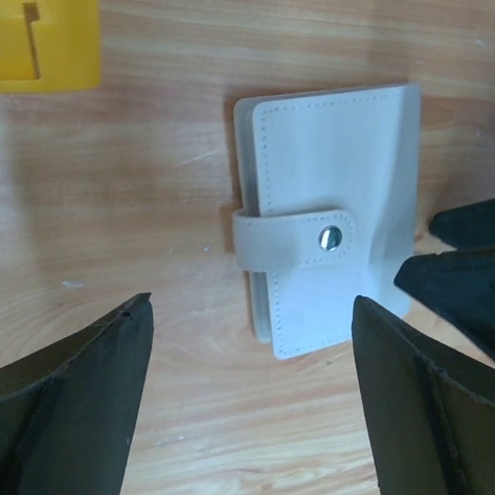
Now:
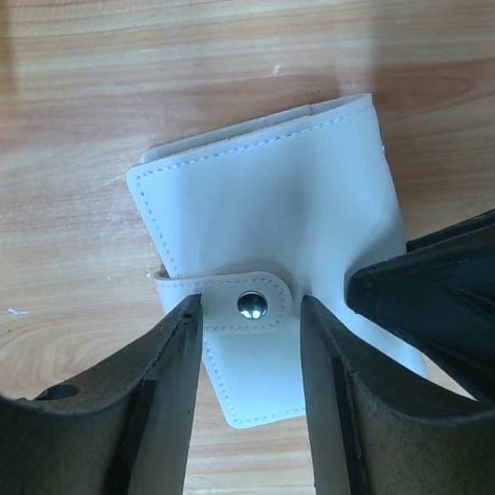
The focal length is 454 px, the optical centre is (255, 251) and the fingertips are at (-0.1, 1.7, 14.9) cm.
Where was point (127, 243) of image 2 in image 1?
[192, 219]
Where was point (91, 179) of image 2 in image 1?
[172, 157]
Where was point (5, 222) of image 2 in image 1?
[78, 192]
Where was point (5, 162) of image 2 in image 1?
[90, 132]
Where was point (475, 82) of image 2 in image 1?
[455, 113]
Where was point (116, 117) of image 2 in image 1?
[203, 103]
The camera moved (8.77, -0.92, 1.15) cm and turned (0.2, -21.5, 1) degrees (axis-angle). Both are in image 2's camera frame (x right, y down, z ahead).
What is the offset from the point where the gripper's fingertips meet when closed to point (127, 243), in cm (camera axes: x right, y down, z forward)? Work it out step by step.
Same point in image 1: (192, 219)
Lens distortion: small
With the camera's turn undone = (192, 219) rotated by (-0.2, 21.5, -1) degrees = (364, 220)
Parallax in x = 364 − 127 = 237 px
Pixels from centre = 364 − 255 = 109 px
Depth = (focal length × move right − pixels from centre × move ahead) / parallax = (454 × 8.77 − 109 × 1.15) / 237 = (3981.58 − 125.35) / 237 = 3856.23 / 237 = 16.3 cm
Right of the camera = (x − centre x) × depth / focal length = (127 − 255) × 16.3 / 454 = -4.6 cm
Down from the camera = (y − centre y) × depth / focal length = (243 − 251) × 16.3 / 454 = -0.3 cm
From the fingertips = (right, down, depth) − fingertips = (-4.6, -0.3, 16.3) − (-0.1, 1.7, 14.9) = (-4.5, -2.0, 1.4) cm
Between the fingers? no
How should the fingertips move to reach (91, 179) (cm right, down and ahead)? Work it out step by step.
Same point in image 1: (172, 157)
Lens distortion: small
With the camera's turn undone = (172, 157) rotated by (-0.2, 21.5, -1) degrees = (343, 158)
Parallax in x = 343 − 91 = 252 px
Pixels from centre = 343 − 255 = 88 px
Depth = (focal length × move right − pixels from centre × move ahead) / parallax = (454 × 8.77 − 88 × 1.15) / 252 = (3981.58 − 101.2) / 252 = 3880.38 / 252 = 15.4 cm
Right of the camera = (x − centre x) × depth / focal length = (91 − 255) × 15.4 / 454 = -5.6 cm
Down from the camera = (y − centre y) × depth / focal length = (179 − 251) × 15.4 / 454 = -2.4 cm
From the fingertips = (right, down, depth) − fingertips = (-5.6, -2.4, 15.4) − (-0.1, 1.7, 14.9) = (-5.5, -4.1, 0.5) cm
Between the fingers? no
